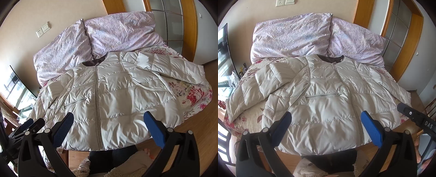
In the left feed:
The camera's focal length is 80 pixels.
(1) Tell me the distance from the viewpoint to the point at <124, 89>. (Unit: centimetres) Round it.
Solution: About 30 centimetres
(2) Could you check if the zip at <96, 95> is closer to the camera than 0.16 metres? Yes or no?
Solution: No
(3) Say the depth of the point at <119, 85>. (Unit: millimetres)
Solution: About 310 millimetres
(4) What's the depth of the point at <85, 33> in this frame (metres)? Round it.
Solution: About 0.52 metres
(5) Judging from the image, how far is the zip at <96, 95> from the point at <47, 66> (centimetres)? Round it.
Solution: About 62 centimetres
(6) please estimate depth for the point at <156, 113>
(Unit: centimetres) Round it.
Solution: About 20 centimetres
